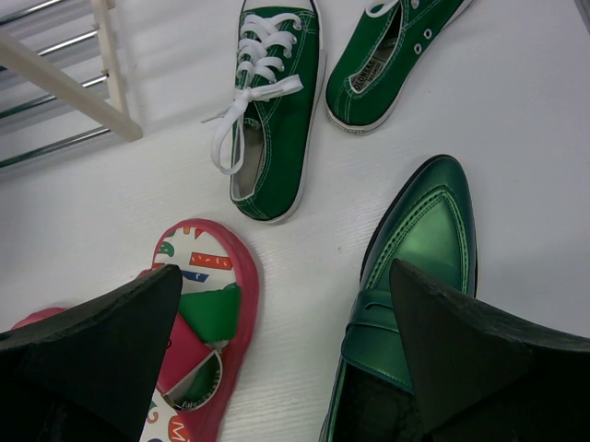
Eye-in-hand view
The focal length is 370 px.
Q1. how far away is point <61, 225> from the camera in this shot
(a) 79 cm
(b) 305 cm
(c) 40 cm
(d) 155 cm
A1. c

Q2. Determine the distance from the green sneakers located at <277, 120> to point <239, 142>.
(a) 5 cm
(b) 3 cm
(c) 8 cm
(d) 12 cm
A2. a

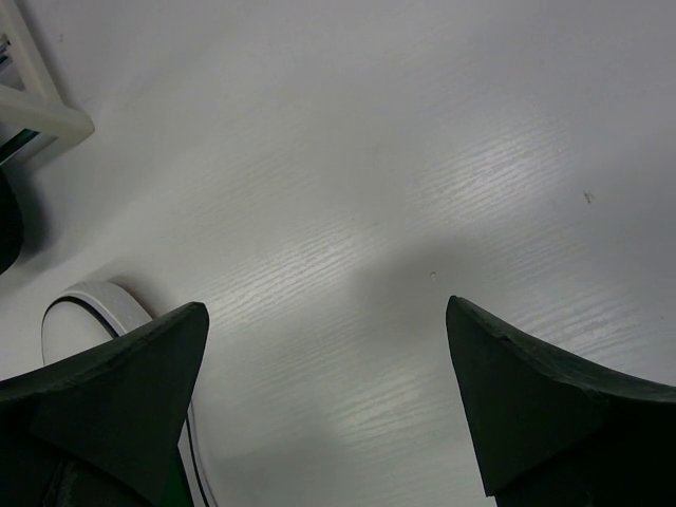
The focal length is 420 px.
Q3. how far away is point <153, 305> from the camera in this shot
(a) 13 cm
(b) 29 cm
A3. b

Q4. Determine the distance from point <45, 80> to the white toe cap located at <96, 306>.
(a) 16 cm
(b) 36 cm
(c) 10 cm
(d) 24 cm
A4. a

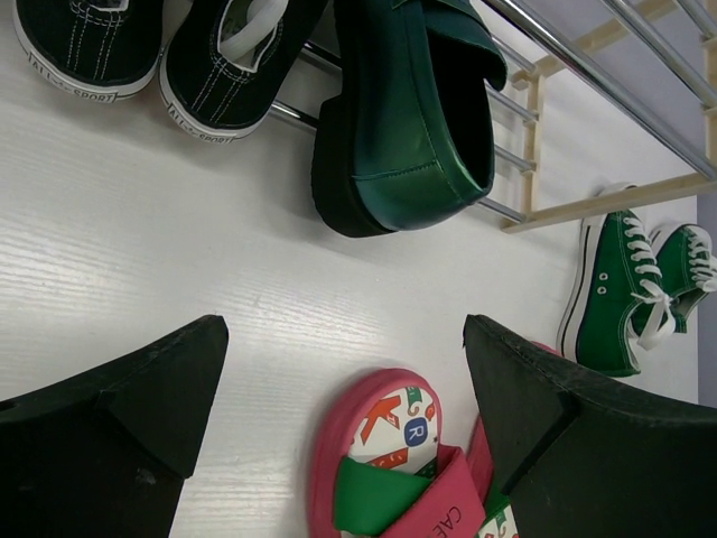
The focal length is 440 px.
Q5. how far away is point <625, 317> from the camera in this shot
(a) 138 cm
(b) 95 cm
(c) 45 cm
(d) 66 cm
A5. c

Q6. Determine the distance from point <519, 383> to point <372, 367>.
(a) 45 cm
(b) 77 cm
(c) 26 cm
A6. c

